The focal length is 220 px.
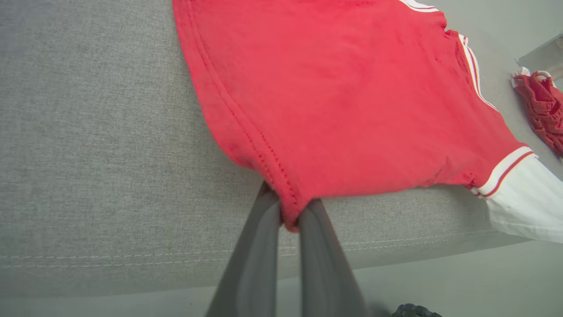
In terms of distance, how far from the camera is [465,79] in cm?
31.3

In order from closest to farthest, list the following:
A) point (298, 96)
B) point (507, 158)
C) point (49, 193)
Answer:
point (49, 193) < point (298, 96) < point (507, 158)

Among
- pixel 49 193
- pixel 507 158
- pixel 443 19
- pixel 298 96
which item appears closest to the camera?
pixel 49 193

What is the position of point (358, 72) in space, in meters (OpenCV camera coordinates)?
(0.085, -0.087, 0.236)

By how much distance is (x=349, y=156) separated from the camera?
0.194 m

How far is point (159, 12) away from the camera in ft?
0.618

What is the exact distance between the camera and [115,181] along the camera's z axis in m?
0.147

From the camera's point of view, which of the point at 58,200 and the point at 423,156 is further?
the point at 423,156

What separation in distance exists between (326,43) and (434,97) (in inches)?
6.35

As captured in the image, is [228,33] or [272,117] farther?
[228,33]

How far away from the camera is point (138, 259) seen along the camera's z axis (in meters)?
0.150

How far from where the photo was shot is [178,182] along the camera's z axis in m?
0.161

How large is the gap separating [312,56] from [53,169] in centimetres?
23.2

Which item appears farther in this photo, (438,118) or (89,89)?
(438,118)

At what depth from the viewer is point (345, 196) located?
206 mm

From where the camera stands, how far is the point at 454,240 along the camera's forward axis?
25.8 cm

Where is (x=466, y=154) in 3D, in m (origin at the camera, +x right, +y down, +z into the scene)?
(0.214, 0.003, 0.241)

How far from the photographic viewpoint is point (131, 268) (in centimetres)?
14.9

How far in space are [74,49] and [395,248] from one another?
0.342m

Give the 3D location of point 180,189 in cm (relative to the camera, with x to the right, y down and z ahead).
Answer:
(-7.6, 2.9, 16.1)

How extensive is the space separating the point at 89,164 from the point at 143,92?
64 mm

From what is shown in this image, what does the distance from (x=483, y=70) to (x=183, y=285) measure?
55.4cm

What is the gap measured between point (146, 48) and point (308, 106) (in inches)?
5.76
